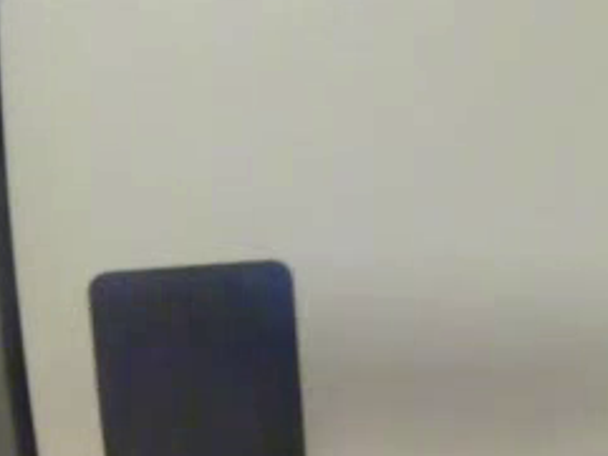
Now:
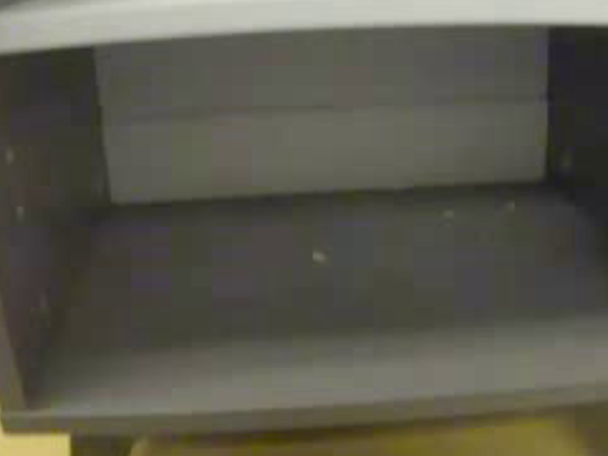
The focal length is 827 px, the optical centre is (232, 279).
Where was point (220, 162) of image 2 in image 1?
out of view
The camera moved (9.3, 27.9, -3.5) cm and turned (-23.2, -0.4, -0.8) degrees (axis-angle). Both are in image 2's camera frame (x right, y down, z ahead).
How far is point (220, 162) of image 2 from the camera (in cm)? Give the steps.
Match in image 1: out of view, so can't triangulate
Estimated depth ≈ 60.0 cm
